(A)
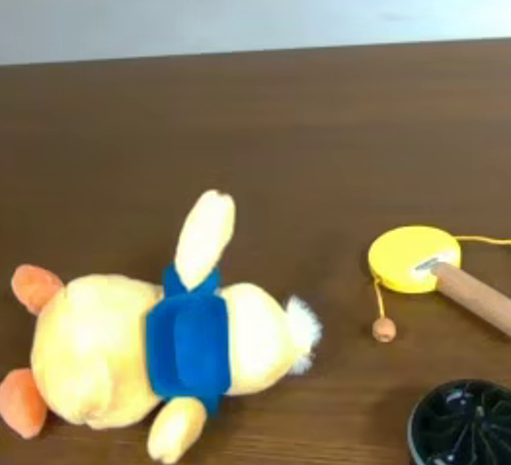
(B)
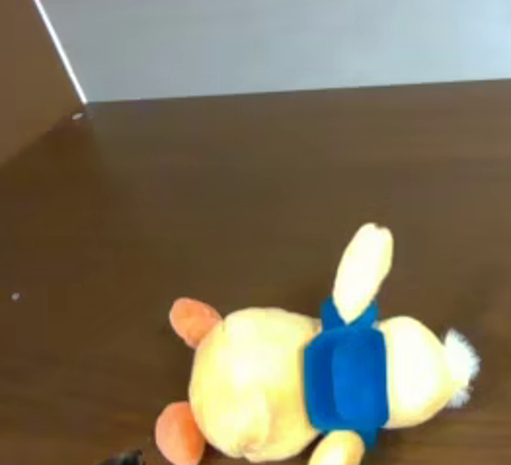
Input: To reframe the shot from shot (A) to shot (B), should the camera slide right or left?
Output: Left
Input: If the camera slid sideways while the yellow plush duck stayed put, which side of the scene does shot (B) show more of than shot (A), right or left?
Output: Left
